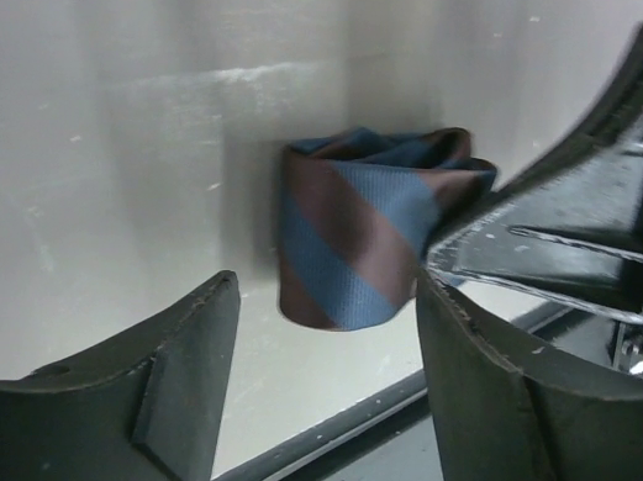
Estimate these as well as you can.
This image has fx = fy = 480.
Which is the more faraway one, the spot at pixel (459, 200) or the spot at pixel (591, 16)? Answer: The spot at pixel (591, 16)
What distance separates the spot at pixel (583, 126) from the camera? A rough figure will do. Answer: Approximately 181 millimeters
Depth estimate for the spot at pixel (295, 154), please. A rough figure will do. Answer: Approximately 184 millimeters
Tell me how far into the scene the spot at pixel (604, 189) sits, measured from the camera. A rough figure will do. Answer: Approximately 168 millimeters
Compare the depth of the spot at pixel (573, 252) and the spot at pixel (405, 363); which is closer to the camera? Answer: The spot at pixel (573, 252)
Tell me the distance between the spot at pixel (573, 252) and the spot at pixel (295, 154). A rough figure will do. Answer: Approximately 111 millimeters
What's the 3D distance the spot at pixel (583, 126) to the spot at pixel (604, 189)? A rough figure will do. Answer: Approximately 29 millimeters
Based on this photo, what's the distance between the spot at pixel (459, 200) and the spot at pixel (591, 16)? A rough figure will do. Answer: Approximately 182 millimeters
